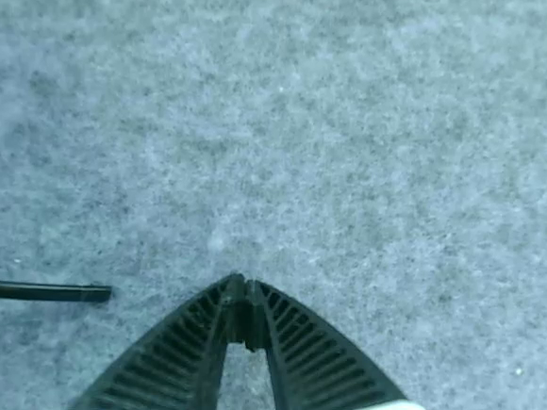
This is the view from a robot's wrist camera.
| depth at point (533,180) | 5.4 inches |
| depth of point (372,275) | 5.2 inches |
| point (194,86) camera range | 5.4 inches |
| distance camera to point (215,236) | 5.2 inches |
